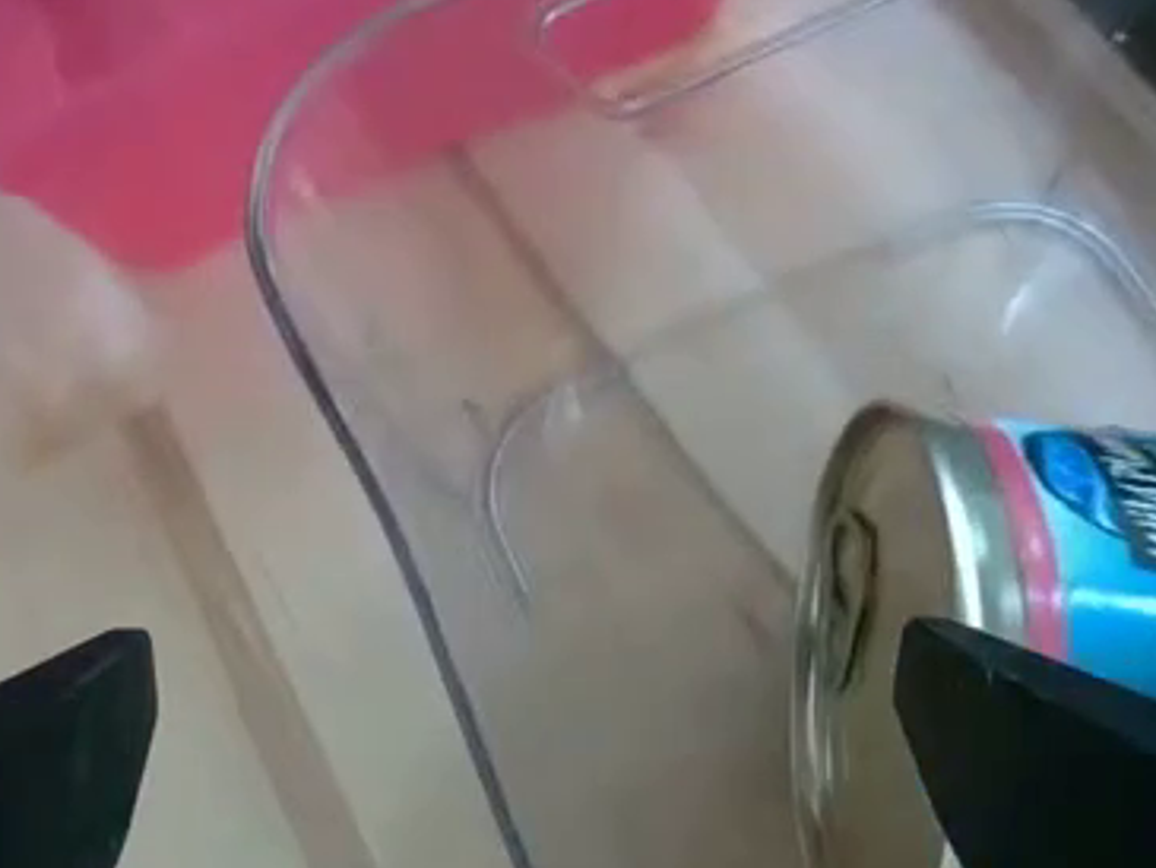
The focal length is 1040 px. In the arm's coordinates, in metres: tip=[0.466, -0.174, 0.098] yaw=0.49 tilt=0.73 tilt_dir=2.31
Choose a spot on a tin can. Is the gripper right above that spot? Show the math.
Tin can: at (1103, 543)
Where the gripper would land: (620, 769)
Error right in the image: about 0.066 m
Error up in the image: about 0.019 m
Image right, in the arm's axes = (cos(yaw), sin(yaw)) = (cos(0.49), sin(0.49)) = (0.882, 0.471)
Image up, in the arm's axes = (-sin(yaw), cos(yaw)) = (-0.471, 0.882)
Move = error right * image right + error up * image up = 0.066 * (0.882, 0.471) + 0.019 * (-0.471, 0.882) = (0.049, 0.048) m
Goal = tip + move = (0.466, -0.174) + (0.049, 0.048) = (0.515, -0.126) m
Distance to move = sqrt(0.049^2 + 0.048^2) = 0.069 m
Lined up (within 0.02 m)? 0.069 >= 0.02, so no
